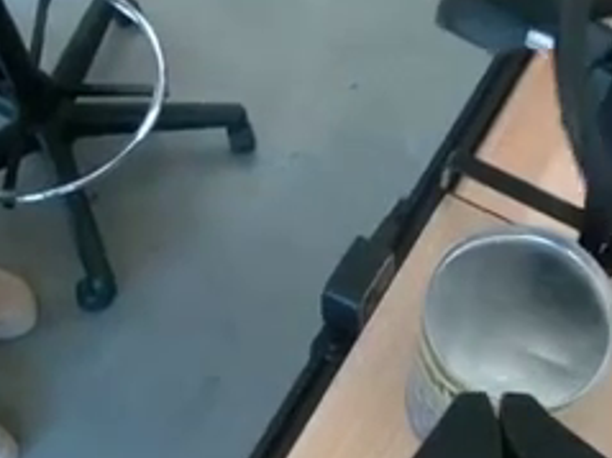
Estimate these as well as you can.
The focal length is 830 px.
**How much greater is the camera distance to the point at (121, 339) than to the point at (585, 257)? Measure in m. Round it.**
1.0 metres.

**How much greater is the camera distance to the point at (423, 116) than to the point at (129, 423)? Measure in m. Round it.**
0.3 metres.

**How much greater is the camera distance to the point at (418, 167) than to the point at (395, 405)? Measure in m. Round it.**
1.1 metres.

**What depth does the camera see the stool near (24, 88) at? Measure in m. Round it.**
1.4 metres.

